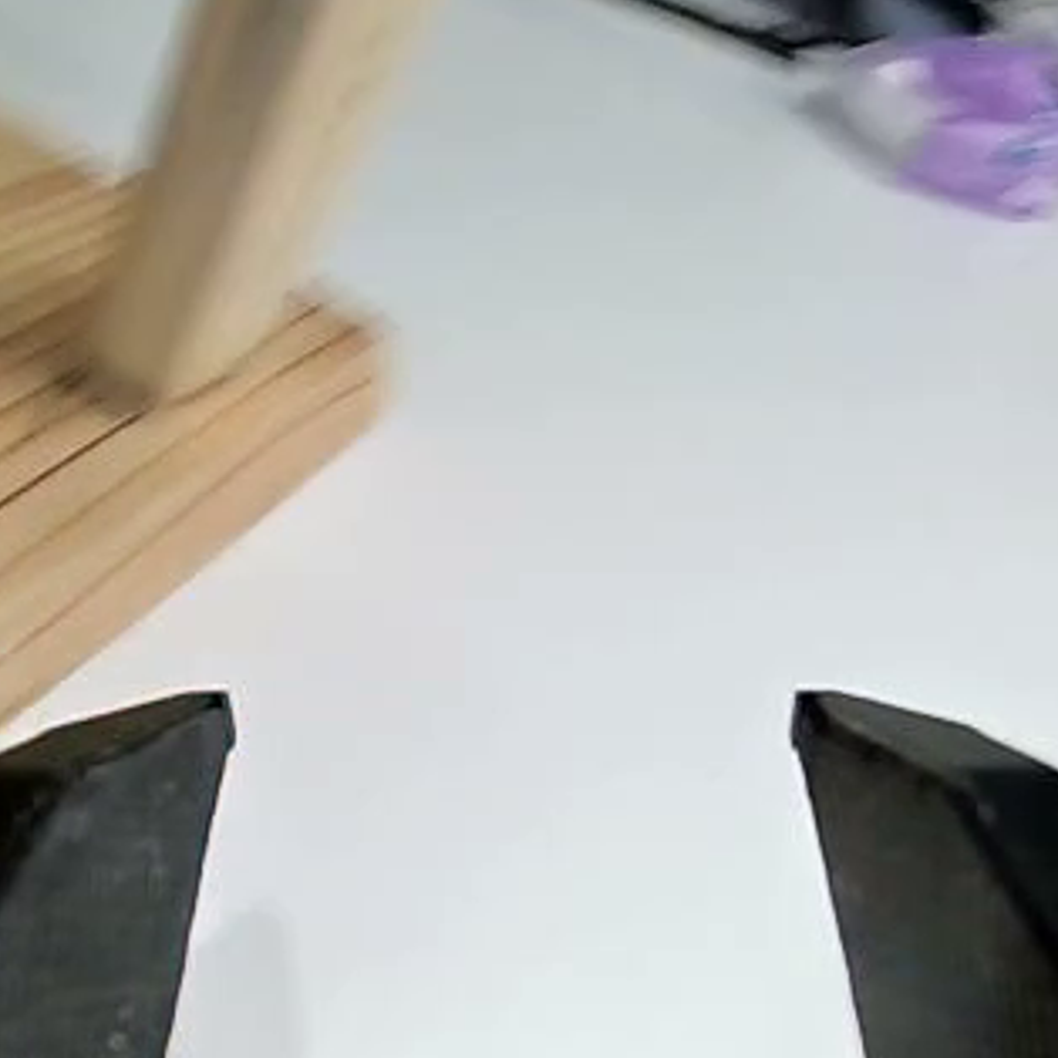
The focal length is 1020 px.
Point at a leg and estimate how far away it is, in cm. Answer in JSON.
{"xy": [264, 75], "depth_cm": 14.6}
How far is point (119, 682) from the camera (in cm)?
16.9
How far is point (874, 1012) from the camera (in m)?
0.085
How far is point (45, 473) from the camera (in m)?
0.164
